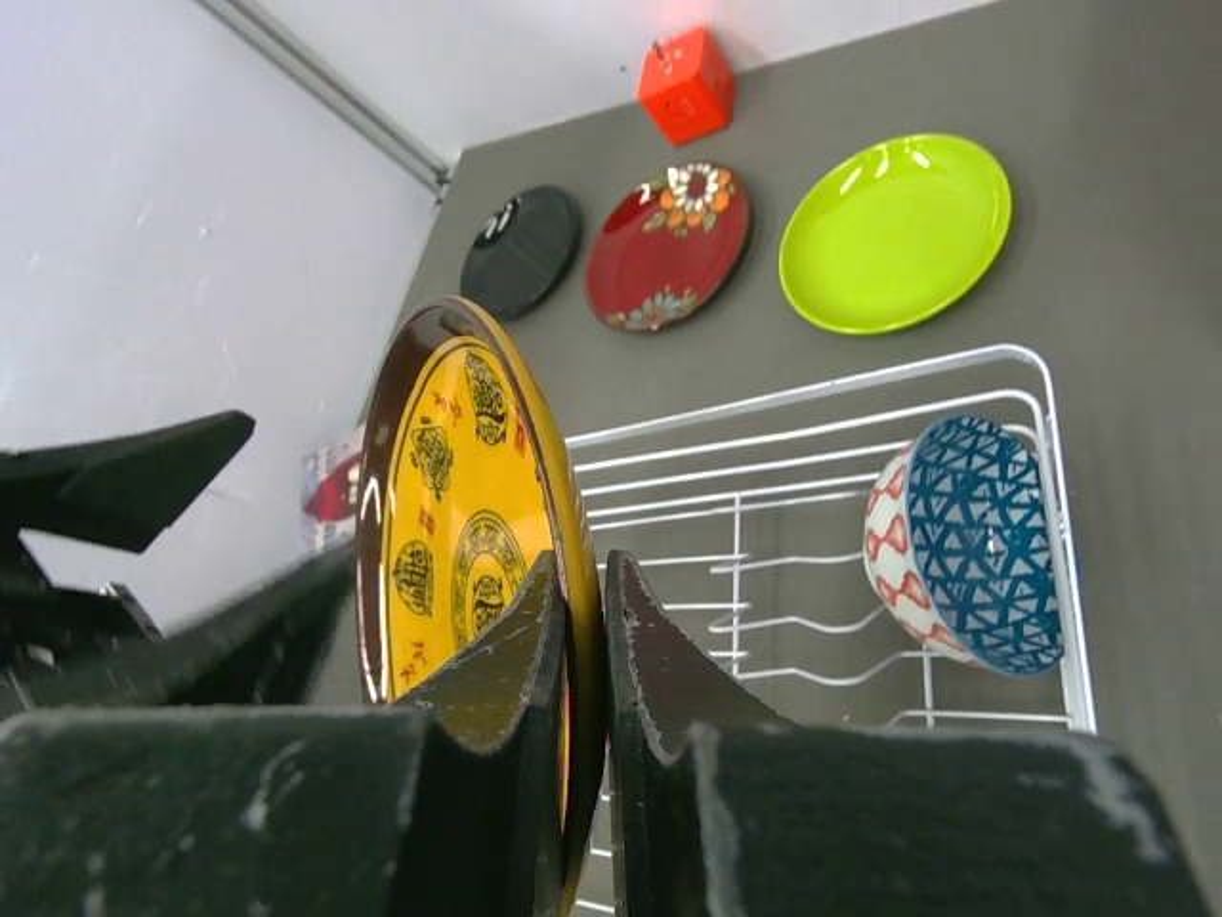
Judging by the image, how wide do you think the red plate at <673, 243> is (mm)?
158 mm
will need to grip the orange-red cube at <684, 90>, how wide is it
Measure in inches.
3.2 in
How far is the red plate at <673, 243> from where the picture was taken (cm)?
62.6 cm
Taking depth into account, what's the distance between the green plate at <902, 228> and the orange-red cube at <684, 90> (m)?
0.232 m
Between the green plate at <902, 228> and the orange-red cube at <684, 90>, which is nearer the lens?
The green plate
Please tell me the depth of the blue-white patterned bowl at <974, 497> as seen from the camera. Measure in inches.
14.9 in
